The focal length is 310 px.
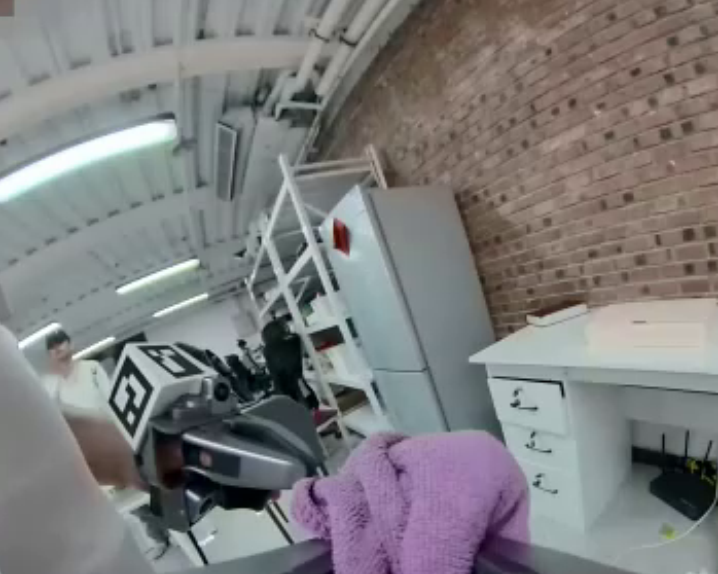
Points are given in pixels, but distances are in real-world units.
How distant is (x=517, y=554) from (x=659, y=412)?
4.557ft

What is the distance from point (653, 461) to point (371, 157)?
2.407 meters

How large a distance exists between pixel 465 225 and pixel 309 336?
1.581 metres

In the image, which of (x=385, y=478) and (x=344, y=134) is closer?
(x=385, y=478)

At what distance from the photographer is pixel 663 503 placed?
0.673 meters

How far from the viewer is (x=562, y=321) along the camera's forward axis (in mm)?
1099

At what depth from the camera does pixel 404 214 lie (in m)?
1.498

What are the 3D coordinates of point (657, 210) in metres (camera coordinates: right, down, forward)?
(1.050, -0.358, 0.867)

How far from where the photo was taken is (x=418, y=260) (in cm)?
148.1

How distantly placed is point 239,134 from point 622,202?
262.0 cm

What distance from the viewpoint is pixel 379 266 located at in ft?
4.696

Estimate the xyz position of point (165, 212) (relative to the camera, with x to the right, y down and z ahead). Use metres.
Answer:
(-2.288, -0.968, 3.621)

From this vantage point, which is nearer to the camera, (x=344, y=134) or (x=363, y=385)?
(x=363, y=385)

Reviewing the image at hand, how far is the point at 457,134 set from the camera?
5.311 ft

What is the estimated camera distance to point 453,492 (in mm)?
67

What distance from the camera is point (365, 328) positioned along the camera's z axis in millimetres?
1722

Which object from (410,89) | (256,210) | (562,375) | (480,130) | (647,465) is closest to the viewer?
(562,375)

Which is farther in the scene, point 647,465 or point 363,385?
point 363,385

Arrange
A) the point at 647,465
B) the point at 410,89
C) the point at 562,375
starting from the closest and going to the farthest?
the point at 562,375, the point at 647,465, the point at 410,89

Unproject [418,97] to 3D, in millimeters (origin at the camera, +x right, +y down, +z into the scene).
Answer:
(313, -1127, 1785)

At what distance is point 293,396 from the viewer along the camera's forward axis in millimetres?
2399

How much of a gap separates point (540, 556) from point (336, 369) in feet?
7.555

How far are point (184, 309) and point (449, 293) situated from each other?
183.91 inches
